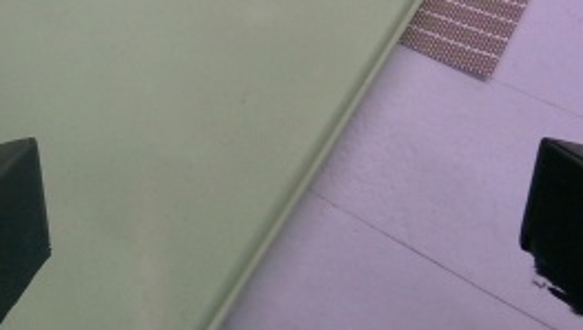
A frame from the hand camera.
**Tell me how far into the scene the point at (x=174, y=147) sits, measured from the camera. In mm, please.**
It's roughly 200 mm from the lens.

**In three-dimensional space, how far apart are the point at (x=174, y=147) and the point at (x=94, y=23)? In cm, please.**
8.6 cm

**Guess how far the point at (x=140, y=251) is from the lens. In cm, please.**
Close to 18.0 cm.

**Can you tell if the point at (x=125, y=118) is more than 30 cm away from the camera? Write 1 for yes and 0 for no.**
0

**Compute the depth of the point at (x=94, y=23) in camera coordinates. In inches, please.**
The point at (x=94, y=23) sits about 9.0 in away.

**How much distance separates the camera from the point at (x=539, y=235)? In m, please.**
The point at (x=539, y=235) sits about 0.096 m away.

